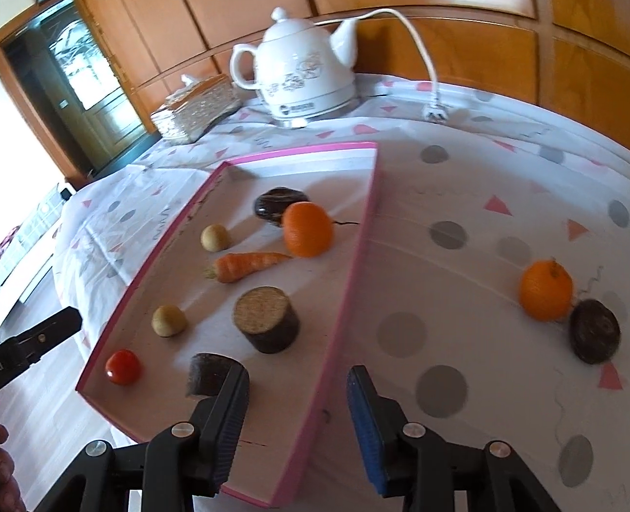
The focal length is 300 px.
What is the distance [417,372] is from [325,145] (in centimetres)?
23.3

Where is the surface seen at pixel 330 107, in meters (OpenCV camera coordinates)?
(0.026, -0.224, 0.410)

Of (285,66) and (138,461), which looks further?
(285,66)

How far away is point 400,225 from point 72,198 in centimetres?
68.8

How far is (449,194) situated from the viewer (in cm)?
24.3

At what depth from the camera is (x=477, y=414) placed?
0.413ft

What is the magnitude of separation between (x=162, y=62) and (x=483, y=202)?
1085 mm

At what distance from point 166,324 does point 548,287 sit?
0.255 m

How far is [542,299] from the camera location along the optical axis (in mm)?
138

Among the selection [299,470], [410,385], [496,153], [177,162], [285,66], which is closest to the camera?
[299,470]

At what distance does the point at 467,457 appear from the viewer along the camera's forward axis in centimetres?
6.1

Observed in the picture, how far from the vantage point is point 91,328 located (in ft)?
0.843

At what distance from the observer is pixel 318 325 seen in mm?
185

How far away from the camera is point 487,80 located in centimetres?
32.9

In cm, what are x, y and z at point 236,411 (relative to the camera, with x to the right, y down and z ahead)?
(-2.5, 4.9, 8.4)

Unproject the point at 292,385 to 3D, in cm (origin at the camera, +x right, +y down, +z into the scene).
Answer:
(-1.3, 7.4, 16.1)

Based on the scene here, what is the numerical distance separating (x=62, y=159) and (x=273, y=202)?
8.617 feet

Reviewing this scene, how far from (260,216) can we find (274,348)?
11.6 centimetres

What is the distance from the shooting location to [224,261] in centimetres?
22.0

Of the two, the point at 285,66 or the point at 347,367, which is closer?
the point at 347,367

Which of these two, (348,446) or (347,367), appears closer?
(348,446)

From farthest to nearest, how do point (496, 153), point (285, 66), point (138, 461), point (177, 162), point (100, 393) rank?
point (177, 162)
point (285, 66)
point (496, 153)
point (100, 393)
point (138, 461)

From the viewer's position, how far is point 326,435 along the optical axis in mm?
138
